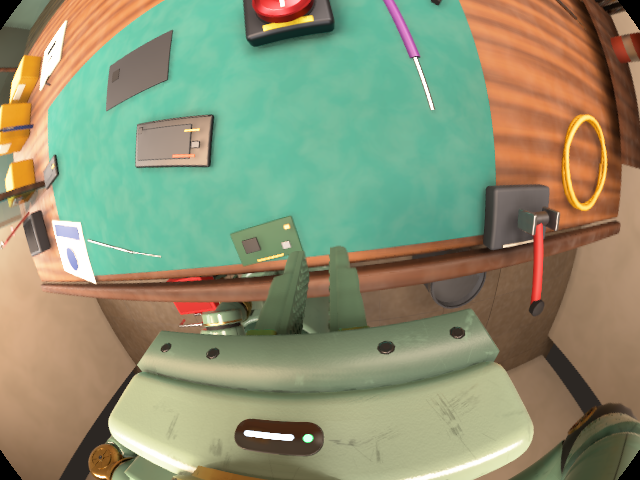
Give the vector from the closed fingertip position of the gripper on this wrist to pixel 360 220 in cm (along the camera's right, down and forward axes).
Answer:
(5.2, -3.9, 13.9)

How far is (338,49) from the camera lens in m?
0.22

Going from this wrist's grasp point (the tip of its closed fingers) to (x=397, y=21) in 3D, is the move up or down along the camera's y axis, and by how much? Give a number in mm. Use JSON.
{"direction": "up", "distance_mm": 297}

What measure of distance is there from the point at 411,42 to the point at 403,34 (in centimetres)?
1.6

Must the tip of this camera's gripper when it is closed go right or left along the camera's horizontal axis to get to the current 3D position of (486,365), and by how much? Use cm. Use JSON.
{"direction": "right", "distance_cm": 4.1}

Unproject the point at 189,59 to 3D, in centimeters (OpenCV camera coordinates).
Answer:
(-18.9, -26.1, 22.2)

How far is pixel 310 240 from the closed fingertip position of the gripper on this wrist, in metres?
0.15

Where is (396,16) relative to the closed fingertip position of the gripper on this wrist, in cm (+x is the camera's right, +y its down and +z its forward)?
(10.0, -30.5, 3.4)

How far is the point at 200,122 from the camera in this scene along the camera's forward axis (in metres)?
0.25

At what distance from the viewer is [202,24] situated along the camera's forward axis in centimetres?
20.1

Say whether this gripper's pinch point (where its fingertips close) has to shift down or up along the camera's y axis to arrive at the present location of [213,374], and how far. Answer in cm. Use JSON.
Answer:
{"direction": "down", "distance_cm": 2.3}

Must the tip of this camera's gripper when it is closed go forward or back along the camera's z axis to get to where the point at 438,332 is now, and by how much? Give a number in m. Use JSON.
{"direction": "back", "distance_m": 0.098}

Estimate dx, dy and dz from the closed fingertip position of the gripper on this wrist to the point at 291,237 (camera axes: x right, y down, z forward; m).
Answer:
(-0.037, -0.018, 0.149)

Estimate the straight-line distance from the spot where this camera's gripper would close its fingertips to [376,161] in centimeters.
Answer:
17.2

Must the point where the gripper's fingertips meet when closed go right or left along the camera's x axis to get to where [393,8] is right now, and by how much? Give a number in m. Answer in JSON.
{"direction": "right", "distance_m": 0.097}

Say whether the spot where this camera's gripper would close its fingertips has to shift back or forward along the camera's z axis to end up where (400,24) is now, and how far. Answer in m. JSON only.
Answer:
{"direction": "forward", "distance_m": 0.039}

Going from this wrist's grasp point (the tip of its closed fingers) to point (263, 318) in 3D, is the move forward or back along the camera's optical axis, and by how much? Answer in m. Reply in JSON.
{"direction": "back", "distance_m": 0.061}

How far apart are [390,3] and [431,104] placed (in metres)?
0.16

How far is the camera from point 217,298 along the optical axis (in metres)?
0.33
